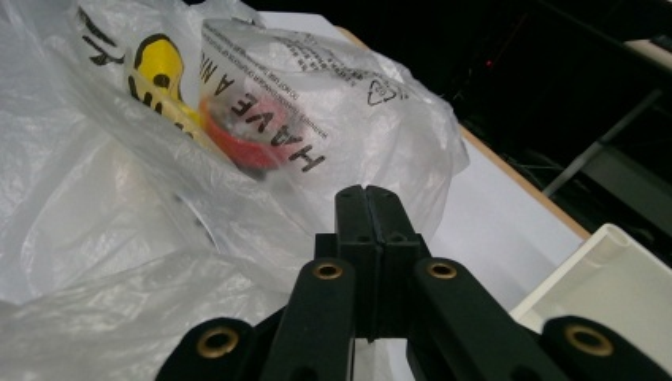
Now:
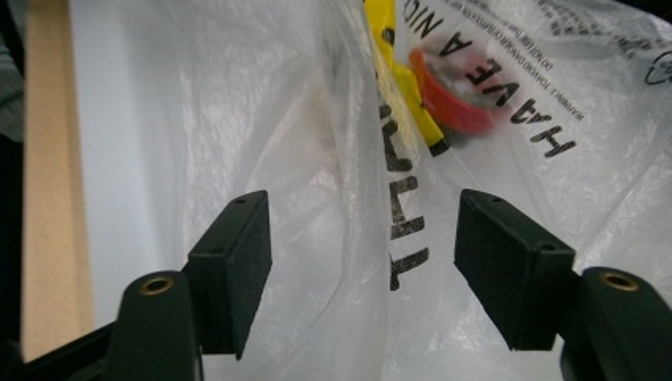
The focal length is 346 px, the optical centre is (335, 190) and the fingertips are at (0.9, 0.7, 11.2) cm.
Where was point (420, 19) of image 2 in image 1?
[204, 69]
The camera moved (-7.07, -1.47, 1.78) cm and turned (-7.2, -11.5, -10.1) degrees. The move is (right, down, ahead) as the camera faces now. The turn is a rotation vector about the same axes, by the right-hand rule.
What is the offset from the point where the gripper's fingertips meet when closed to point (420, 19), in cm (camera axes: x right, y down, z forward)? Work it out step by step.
In image 1: (204, 69)
Lens distortion: small
Corrected for the turn = (204, 69) rotated by (7.2, 11.5, 10.1) degrees = (300, 9)
Disparity in x = 300 - 420 = -120 px
Pixels from centre = 300 - 335 = -35 px
Depth = (focal length * move right - pixels from centre * move ahead) / disparity = (346 * (-7.07) - (-35) * 1.78) / (-120) = (-2446.22 - (-62.3)) / (-120) = -2383.92 / (-120) = 19.9 cm
Right of the camera = (x - centre x) * depth / focal length = (420 - 335) * 19.9 / 346 = 4.9 cm
Down from the camera = (y - centre y) * depth / focal length = (19 - 190) * 19.9 / 346 = -9.8 cm
Offset = (right, down, depth) - fingertips = (4.9, -9.8, 19.9) - (0.9, 0.7, 11.2) = (4.0, -10.5, 8.7) cm
Between the fingers? no
